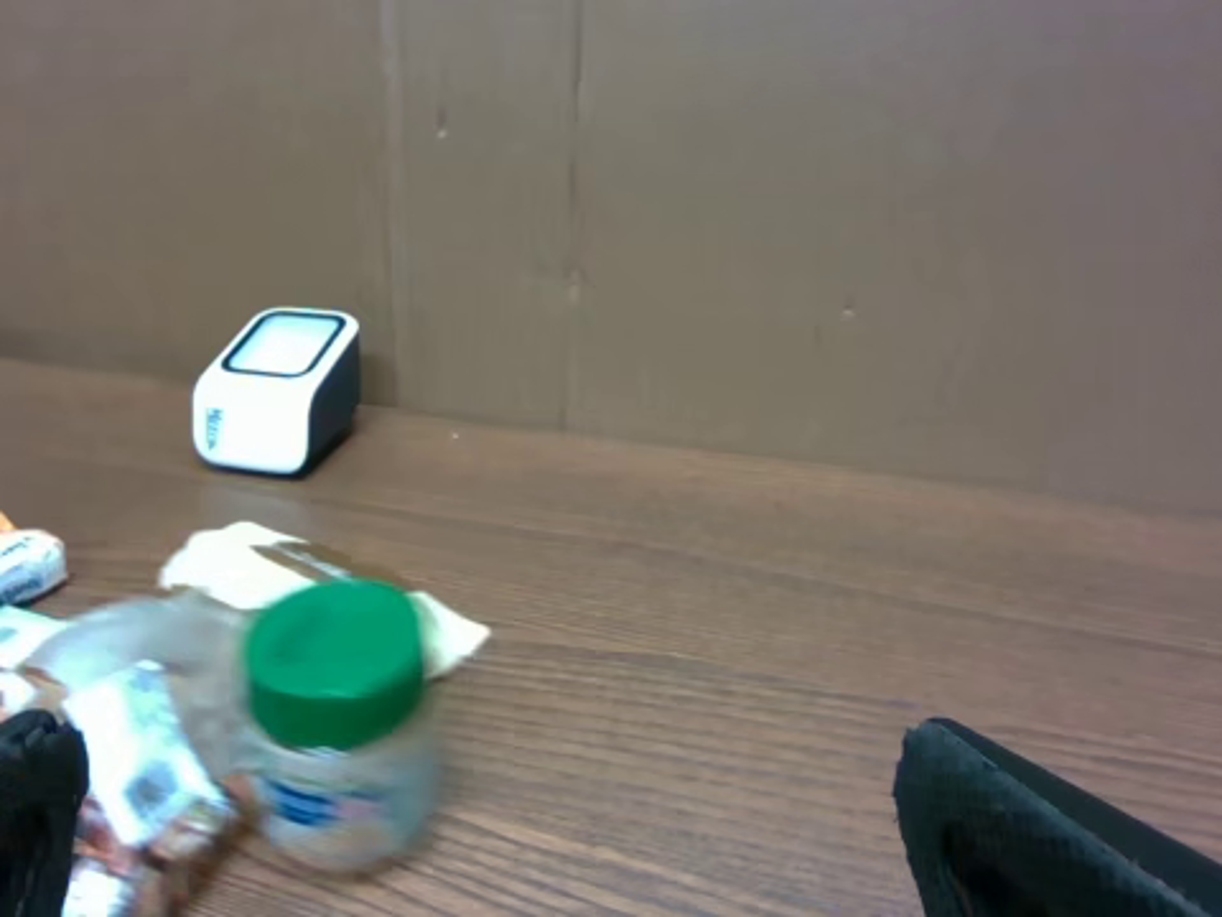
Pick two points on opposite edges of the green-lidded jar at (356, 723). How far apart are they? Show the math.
Real size ≈ 5.5 cm
Edge pixels: (264, 735), (431, 715)
Size in pixels = √((431 - 264)² + (735 - 715)²) = 168 px
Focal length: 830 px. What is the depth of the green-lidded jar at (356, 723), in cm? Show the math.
Distance = focal length × real size / size in pixels = 830 × 5.5 / 168 = 27.2 cm
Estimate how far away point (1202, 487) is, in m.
0.53
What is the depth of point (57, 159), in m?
0.73
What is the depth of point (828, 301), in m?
0.56
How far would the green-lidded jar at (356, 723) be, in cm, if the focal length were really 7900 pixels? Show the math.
Distance = focal length × real size / size in pixels = 7900 × 5.5 / 168 = 258.6 cm
